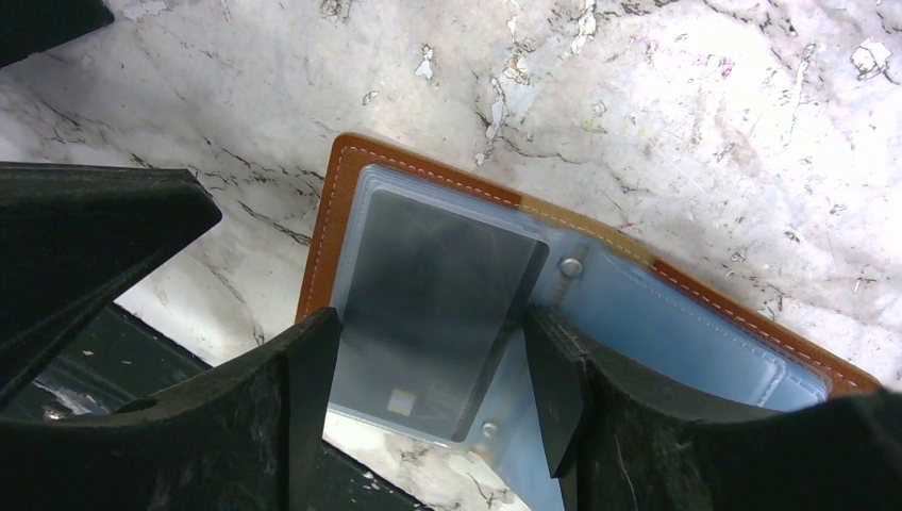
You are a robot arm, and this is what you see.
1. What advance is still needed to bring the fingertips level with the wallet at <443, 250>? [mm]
12 mm
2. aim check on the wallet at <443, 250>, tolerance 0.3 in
No
